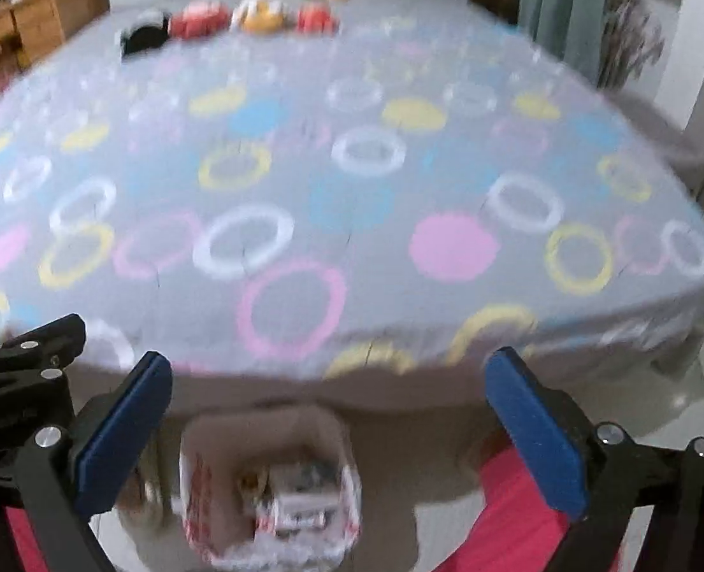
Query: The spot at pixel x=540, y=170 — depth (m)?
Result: around 0.501 m
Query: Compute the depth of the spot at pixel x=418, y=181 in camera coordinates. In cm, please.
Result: around 47.8 cm
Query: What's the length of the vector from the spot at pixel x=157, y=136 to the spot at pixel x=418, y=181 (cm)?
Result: around 42.6 cm
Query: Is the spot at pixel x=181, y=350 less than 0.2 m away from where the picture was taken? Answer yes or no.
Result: no
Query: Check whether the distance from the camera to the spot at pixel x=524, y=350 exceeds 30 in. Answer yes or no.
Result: no
